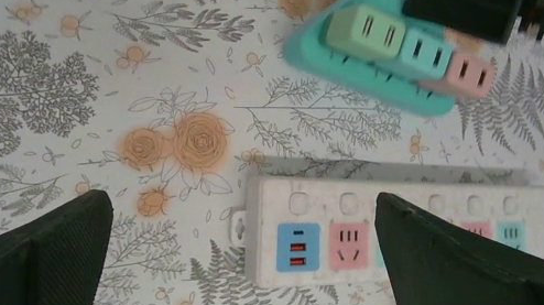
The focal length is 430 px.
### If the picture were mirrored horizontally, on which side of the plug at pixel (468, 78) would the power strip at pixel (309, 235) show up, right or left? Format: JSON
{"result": "right"}

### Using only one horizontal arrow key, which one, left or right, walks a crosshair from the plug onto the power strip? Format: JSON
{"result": "left"}

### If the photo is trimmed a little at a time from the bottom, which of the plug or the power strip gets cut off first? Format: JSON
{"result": "the power strip"}

